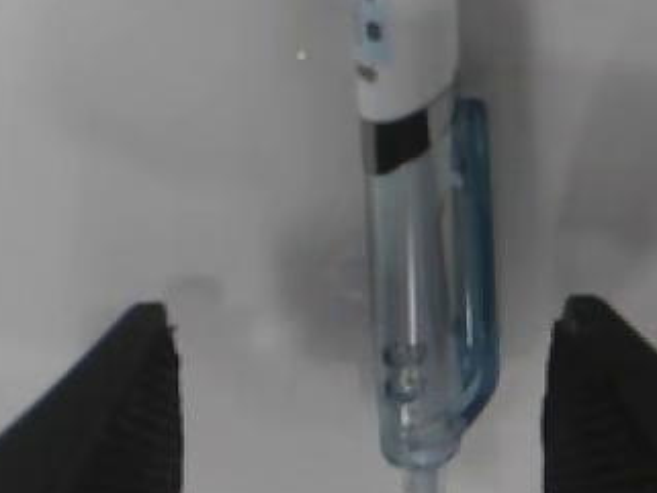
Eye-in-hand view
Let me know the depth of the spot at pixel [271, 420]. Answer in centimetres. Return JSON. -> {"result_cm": 15}
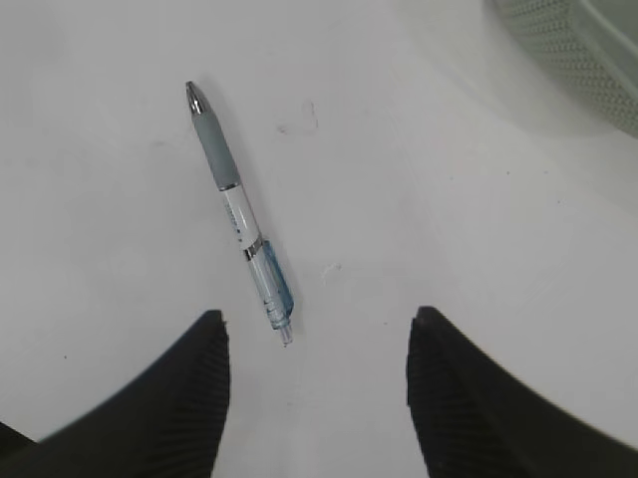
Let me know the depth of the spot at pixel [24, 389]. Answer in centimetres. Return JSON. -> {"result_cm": 28}
